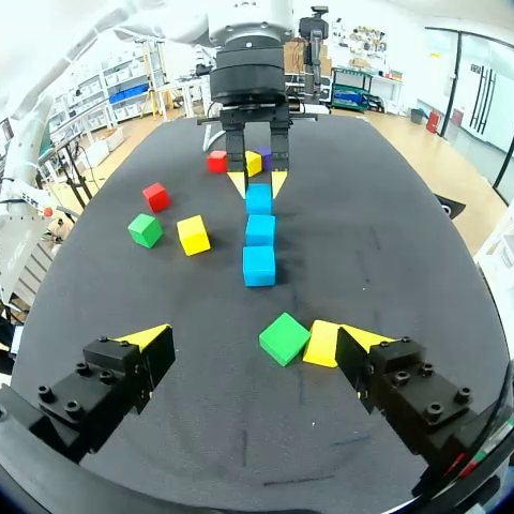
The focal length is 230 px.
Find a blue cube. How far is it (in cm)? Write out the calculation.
Pixel: (259, 257)
Endpoints: (259, 246), (259, 286)
Size in the image = 286 − 246 = 40 px
Physical size ≈ 3.9 cm
Distance = focal length × physical size / size in the image = 230 × 3.9 / 40 = 22.4 cm
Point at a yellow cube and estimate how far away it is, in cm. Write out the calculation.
Pixel: (195, 241)
Endpoints: (187, 218), (198, 252)
Size in the image = √((198 − 187)² + (252 − 218)²) = 36 px
Physical size ≈ 4.1 cm
Distance = focal length × physical size / size in the image = 230 × 4.1 / 36 = 26.2 cm
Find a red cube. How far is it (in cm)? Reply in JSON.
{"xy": [156, 197], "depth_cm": 29.9}
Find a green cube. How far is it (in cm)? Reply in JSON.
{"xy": [283, 339], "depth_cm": 16.5}
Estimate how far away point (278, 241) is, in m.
0.27
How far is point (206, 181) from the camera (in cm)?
35.9
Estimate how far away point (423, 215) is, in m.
0.30
